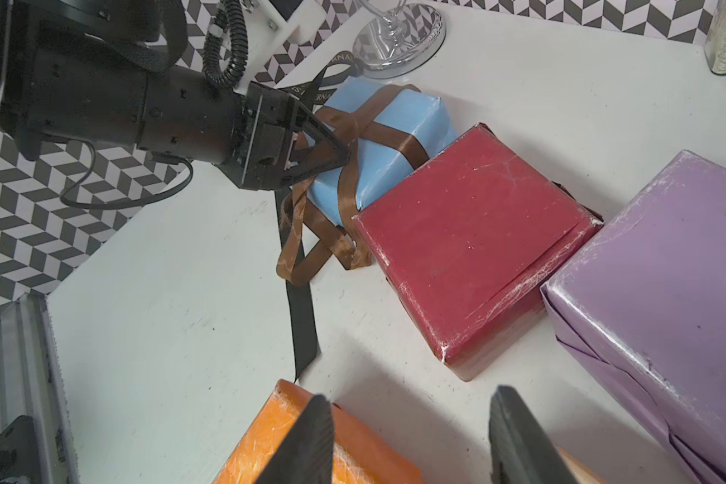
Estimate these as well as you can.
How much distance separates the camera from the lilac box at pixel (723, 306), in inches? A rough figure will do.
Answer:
8 inches
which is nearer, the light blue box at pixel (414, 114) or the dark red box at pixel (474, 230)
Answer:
The dark red box
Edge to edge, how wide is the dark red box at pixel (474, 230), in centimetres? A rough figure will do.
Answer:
13 centimetres
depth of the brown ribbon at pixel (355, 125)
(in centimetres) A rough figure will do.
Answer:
37 centimetres
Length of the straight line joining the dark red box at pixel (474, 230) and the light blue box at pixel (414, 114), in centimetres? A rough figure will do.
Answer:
13 centimetres
